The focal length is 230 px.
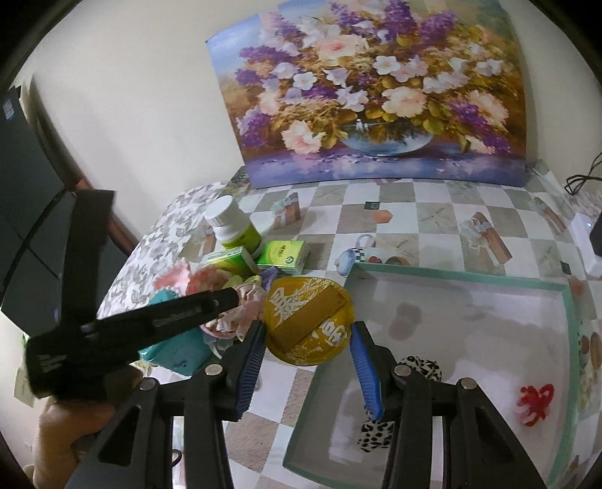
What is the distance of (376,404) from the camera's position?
2.47 inches

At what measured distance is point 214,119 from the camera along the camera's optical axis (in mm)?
485

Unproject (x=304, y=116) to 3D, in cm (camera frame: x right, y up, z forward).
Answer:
(0.0, 27.6, 36.6)

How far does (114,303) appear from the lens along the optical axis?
1.457 ft

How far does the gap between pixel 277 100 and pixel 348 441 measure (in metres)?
0.525

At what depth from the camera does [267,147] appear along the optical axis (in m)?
0.435

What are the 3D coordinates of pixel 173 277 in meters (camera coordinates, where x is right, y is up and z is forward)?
(-0.171, -0.016, 0.267)

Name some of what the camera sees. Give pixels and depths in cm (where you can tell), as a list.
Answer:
- teal-rimmed tray (457,280): 21.9 cm
- gold band (309,325)

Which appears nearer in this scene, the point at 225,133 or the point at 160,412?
the point at 160,412

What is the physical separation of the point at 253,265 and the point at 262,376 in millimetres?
166

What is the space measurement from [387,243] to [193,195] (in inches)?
23.88

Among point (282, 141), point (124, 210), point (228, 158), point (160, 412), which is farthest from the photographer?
point (124, 210)

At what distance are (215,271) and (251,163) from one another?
0.298 m

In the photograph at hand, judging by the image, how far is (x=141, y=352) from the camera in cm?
20.2

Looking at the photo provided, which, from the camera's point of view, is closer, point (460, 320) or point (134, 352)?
point (134, 352)

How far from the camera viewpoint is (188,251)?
42.8 centimetres

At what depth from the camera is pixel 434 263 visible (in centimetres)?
25.9

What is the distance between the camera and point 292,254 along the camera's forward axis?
1.021 ft
